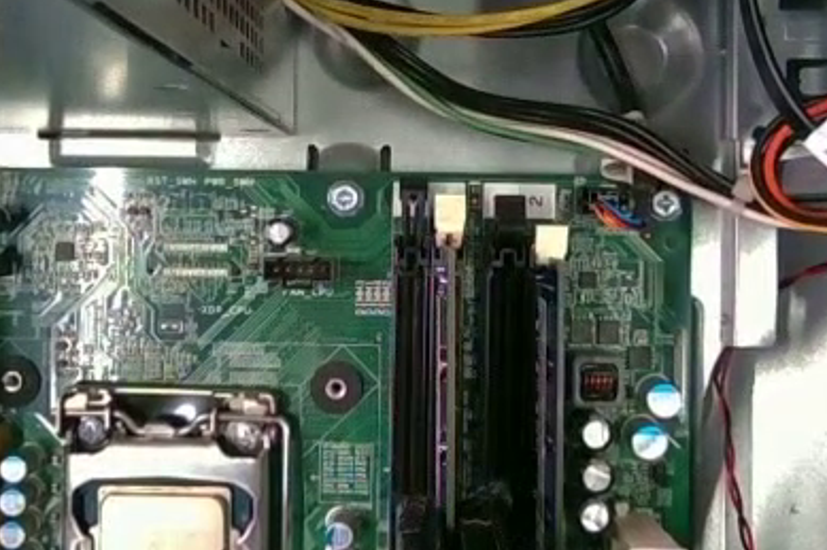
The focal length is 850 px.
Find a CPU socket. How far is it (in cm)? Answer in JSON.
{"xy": [175, 470], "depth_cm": 18.8}
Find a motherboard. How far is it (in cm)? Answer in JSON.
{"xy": [52, 410], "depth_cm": 19.3}
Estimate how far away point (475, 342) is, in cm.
18.2
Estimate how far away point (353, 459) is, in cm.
19.1
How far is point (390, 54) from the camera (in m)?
0.184
